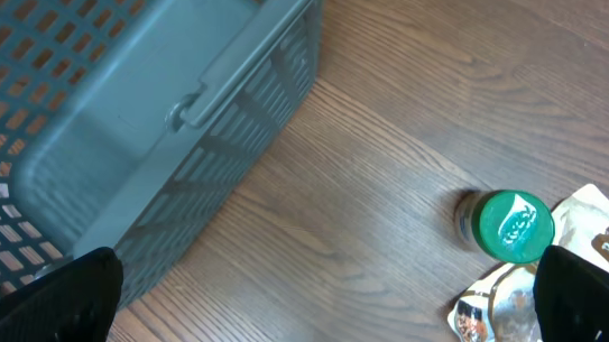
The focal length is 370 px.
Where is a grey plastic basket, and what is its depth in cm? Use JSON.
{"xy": [137, 55], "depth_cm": 44.2}
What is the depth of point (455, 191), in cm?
41.5
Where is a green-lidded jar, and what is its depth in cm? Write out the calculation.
Position in the image: (503, 218)
Edges: (505, 191), (505, 260)
Size in pixels = 260 - 191 = 69 px
True size: about 6.1 cm
Distance = focal length * true size / size in pixels = 370 * 6.1 / 69 = 32.7 cm
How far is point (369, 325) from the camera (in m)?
0.400
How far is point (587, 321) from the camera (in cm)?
7.7
